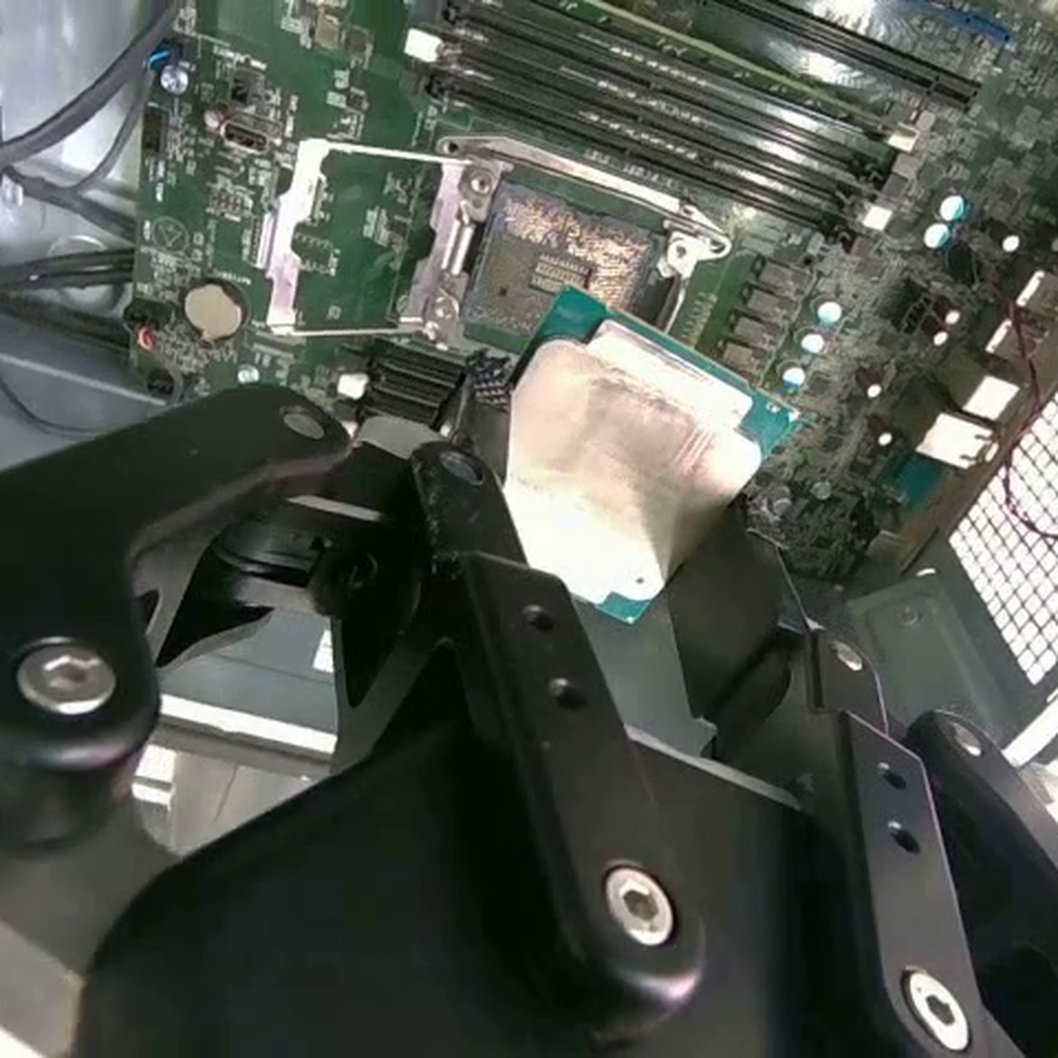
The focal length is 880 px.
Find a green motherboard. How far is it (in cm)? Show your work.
Position in the image: (814, 188)
Edge pixels: (172, 72), (1038, 328)
Apparent size = √((1038 - 172)² + (328 - 72)²) = 903 px
Physical size ≈ 29.4 cm
Distance = focal length × physical size / apparent size = 880 × 29.4 / 903 = 28.7 cm
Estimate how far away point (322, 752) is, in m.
0.229
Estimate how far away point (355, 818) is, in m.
0.066
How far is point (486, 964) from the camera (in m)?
0.060
